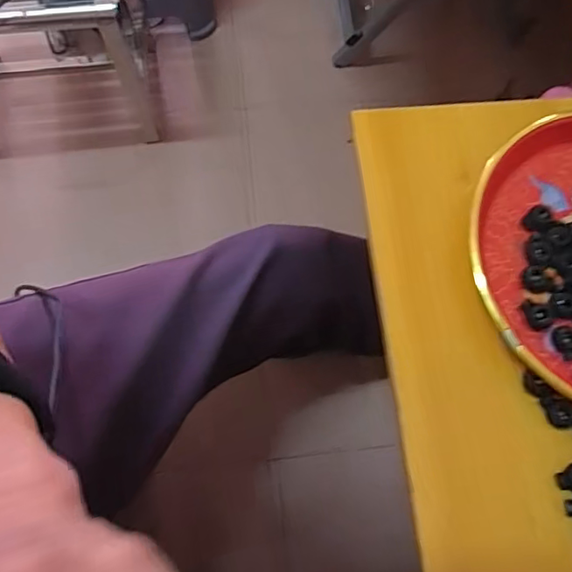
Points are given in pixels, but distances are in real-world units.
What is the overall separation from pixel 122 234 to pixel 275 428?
386 millimetres

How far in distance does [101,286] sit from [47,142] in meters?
0.528

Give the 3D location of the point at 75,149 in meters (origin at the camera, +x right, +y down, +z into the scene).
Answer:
(-0.358, -0.236, 0.940)

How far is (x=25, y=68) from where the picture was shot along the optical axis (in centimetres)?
87.7

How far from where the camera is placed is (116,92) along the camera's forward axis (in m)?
0.972

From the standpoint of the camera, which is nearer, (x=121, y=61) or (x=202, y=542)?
(x=202, y=542)

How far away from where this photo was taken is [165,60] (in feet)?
3.248

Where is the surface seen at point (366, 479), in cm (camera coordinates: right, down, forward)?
(11.5, 26.9, 81.0)

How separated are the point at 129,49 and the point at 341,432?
0.762 m

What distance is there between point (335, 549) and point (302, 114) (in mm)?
679

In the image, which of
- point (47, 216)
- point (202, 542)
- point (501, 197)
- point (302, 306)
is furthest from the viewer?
point (47, 216)

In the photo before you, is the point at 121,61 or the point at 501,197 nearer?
the point at 501,197

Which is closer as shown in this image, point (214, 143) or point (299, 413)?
point (299, 413)

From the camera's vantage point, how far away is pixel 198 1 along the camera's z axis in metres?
0.962

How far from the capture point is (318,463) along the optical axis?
0.821 meters

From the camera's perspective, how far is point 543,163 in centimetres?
40.8

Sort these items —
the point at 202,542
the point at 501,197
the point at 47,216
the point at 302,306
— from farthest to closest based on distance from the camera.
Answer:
the point at 47,216, the point at 202,542, the point at 302,306, the point at 501,197

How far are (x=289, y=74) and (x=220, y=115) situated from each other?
0.501 feet

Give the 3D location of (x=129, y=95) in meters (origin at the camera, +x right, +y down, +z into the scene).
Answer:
(-0.279, -0.341, 0.970)

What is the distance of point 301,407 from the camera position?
84.2 cm

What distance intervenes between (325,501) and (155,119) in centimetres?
67.3

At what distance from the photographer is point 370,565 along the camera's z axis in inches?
30.07

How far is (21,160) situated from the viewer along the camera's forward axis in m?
0.927
